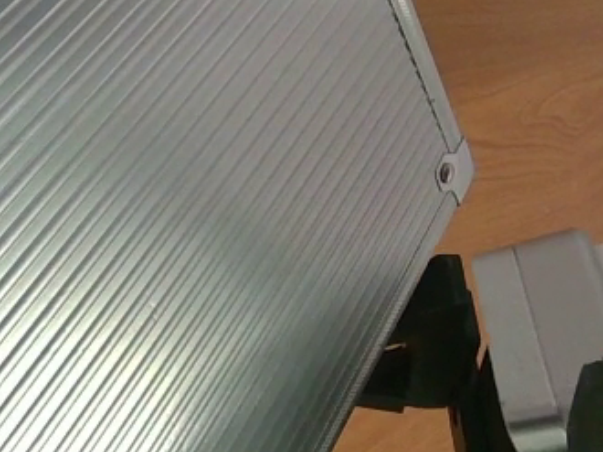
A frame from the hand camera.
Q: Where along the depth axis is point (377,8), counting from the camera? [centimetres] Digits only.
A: 18.2
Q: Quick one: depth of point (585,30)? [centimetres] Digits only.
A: 47.0
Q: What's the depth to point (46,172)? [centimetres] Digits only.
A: 11.7
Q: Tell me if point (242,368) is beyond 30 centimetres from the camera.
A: No
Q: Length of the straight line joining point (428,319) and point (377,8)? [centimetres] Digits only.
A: 9.3
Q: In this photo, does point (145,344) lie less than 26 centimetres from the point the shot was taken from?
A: Yes
